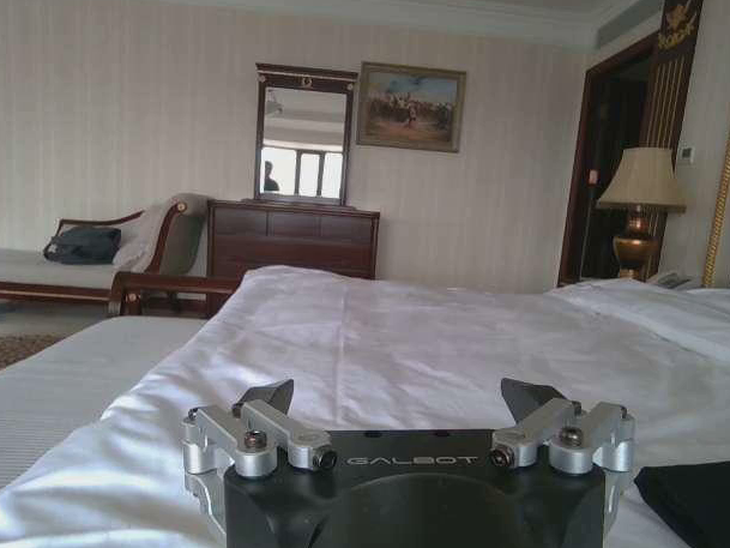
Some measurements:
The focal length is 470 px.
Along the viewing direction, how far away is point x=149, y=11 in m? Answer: 3.44
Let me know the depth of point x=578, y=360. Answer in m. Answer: 0.92
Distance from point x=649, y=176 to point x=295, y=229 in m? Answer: 2.11
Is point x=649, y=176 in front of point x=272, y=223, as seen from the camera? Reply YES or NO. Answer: YES.
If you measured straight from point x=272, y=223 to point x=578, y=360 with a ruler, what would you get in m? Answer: 2.57
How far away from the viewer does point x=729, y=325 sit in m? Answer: 1.10
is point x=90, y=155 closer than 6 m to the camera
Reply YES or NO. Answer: YES.
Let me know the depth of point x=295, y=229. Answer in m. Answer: 3.23
